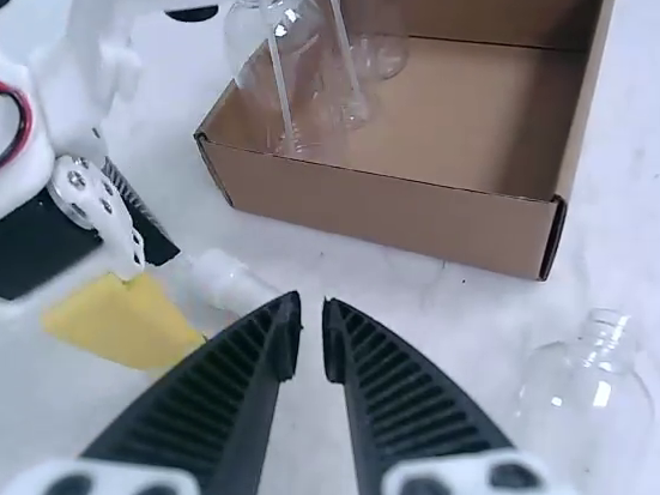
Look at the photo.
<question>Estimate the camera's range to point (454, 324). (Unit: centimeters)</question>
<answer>22.2 cm.</answer>
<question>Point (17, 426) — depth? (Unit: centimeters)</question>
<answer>22.7 cm.</answer>
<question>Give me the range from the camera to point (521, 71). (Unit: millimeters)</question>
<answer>295 mm.</answer>
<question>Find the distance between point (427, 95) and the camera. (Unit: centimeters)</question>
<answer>29.9 cm.</answer>
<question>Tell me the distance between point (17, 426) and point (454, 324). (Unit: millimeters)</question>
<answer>186 mm.</answer>
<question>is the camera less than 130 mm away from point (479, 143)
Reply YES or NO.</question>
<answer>NO.</answer>
